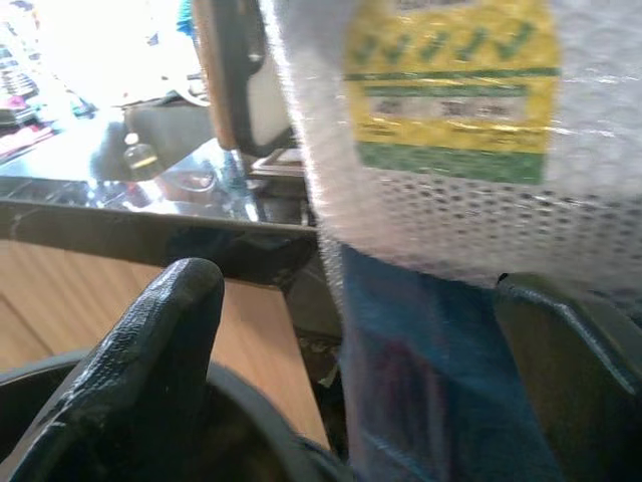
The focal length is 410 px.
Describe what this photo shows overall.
A gripper with two dark fingers is in the foreground, near a clear bubble-wrap package with a printed label and something dark blue below it. Behind it is a dark, shiny counter with a wood-look front and a small bottle on top. The background at the upper left is very bright and washed out.
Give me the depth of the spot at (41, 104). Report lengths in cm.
Roughly 114.3 cm.
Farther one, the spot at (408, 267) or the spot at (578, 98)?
My answer is the spot at (408, 267).
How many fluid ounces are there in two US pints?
Two US pints equal 32 US fluid ounces.
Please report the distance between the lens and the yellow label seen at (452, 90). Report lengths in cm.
14.8 cm from the camera.
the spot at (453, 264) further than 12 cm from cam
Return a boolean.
true
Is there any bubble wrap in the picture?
Yes, there is.
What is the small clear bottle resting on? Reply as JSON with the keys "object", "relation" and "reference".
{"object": "small clear bottle", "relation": "on", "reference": "dark shiny counter"}
